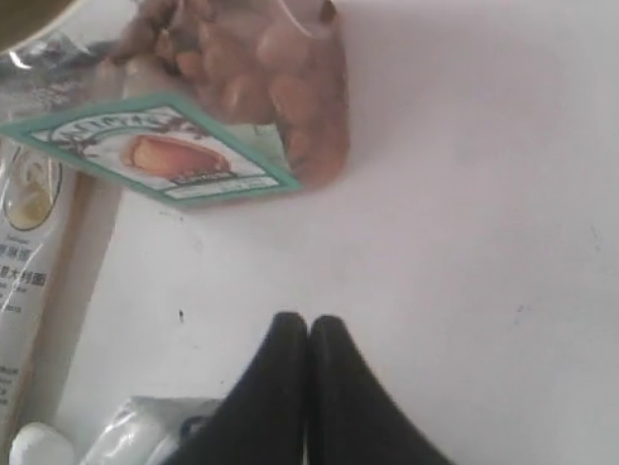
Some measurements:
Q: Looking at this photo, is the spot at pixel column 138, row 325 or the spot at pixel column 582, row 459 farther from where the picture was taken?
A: the spot at pixel column 138, row 325
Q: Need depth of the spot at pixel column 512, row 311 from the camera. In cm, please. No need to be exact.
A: 22 cm
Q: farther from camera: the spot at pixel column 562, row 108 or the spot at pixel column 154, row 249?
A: the spot at pixel column 154, row 249
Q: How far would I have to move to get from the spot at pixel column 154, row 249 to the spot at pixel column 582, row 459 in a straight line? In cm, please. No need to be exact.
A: 19 cm
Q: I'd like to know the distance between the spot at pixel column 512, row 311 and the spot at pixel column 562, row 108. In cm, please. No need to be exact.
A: 8 cm
